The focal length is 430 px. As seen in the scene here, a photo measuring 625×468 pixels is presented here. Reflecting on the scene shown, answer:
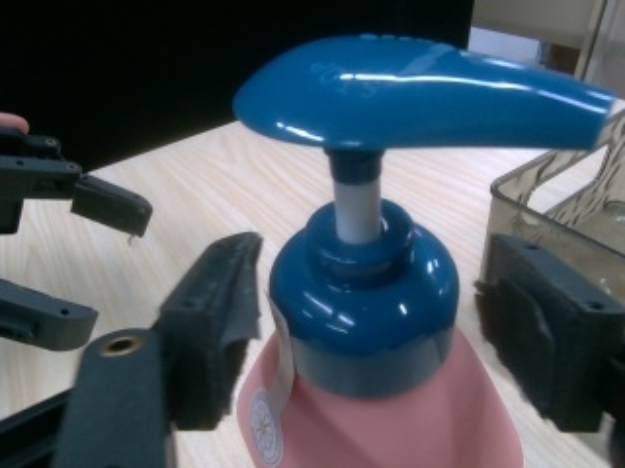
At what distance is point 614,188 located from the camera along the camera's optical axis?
27.4 cm

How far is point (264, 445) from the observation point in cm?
10.0

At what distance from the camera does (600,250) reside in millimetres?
149

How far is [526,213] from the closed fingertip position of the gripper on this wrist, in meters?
0.095

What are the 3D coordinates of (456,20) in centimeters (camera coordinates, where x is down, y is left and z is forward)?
(-64.9, -43.6, 126.2)

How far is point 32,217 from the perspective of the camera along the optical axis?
35.4 cm

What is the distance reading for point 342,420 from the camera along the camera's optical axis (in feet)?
0.273

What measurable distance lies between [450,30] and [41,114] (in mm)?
1119

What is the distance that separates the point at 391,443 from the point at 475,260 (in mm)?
199

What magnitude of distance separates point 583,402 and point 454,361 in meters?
0.024

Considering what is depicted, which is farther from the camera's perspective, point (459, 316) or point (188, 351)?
point (459, 316)

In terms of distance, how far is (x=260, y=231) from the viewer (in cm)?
30.6

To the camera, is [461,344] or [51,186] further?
[51,186]

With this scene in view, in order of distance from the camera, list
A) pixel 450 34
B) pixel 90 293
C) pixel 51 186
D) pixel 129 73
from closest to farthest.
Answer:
pixel 51 186, pixel 90 293, pixel 129 73, pixel 450 34

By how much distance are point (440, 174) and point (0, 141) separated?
28.6cm

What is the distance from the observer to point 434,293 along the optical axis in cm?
7.5

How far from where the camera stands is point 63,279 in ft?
0.950

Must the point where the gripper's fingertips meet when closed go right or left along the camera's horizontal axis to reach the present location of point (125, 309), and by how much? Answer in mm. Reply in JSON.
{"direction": "left", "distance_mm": 127}

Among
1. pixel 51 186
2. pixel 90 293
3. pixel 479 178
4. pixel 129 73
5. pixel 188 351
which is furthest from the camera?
pixel 129 73

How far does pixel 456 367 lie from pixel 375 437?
0.071ft

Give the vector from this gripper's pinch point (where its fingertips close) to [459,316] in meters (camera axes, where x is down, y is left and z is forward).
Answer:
(0.039, -0.066, 0.115)

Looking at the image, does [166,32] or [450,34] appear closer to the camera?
[166,32]

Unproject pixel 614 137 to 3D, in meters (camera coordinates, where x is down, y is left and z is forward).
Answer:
(-0.056, -0.174, 0.235)

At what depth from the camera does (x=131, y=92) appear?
899 millimetres

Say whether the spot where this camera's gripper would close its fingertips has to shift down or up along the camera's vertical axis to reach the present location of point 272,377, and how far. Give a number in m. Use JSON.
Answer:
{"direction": "down", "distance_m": 0.021}

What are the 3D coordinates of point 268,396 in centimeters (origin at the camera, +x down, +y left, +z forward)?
(3.4, 0.9, 8.8)

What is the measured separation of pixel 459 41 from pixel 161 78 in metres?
0.908
